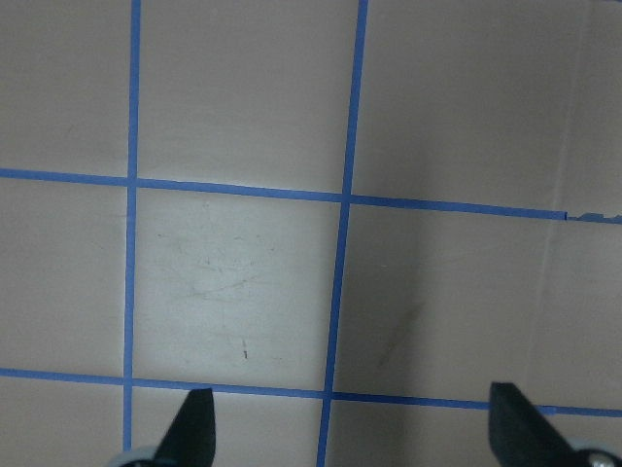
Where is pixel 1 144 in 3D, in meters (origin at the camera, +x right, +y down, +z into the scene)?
(-0.346, -0.097, 0.493)

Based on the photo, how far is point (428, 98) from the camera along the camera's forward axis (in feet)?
1.62

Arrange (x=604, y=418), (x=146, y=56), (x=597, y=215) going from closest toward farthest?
1. (x=146, y=56)
2. (x=597, y=215)
3. (x=604, y=418)

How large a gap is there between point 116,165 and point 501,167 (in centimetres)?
43.1

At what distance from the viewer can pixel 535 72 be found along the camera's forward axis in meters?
0.49

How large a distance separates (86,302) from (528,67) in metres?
0.56

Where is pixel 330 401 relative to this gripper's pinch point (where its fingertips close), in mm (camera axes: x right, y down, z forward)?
(7, 147, 388)

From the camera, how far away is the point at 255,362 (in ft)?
1.77

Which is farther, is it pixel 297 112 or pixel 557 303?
pixel 557 303

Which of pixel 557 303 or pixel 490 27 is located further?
pixel 557 303

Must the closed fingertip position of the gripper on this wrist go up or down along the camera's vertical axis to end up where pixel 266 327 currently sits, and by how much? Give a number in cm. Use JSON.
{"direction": "down", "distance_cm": 5.4}

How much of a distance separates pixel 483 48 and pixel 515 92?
60mm

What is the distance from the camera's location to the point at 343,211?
0.51m

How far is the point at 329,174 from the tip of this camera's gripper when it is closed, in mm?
365

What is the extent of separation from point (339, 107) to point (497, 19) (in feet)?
0.63

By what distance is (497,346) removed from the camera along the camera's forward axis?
54.2 centimetres

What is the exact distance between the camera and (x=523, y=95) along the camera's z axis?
494mm

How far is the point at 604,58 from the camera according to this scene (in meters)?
0.49

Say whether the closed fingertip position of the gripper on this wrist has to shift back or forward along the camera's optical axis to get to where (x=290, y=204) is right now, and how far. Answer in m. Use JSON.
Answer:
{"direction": "forward", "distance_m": 0.349}

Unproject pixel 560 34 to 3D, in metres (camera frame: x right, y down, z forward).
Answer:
(0.265, -0.214, 0.485)

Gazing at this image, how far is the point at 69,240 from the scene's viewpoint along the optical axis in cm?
51.2

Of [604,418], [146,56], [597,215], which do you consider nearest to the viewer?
[146,56]

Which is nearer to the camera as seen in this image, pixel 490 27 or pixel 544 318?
pixel 490 27

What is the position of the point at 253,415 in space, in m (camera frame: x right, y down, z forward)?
(-0.076, 0.224, 0.550)

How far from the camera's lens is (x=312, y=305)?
20.82 inches

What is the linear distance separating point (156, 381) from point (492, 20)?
0.56m

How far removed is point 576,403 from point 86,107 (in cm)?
67.4
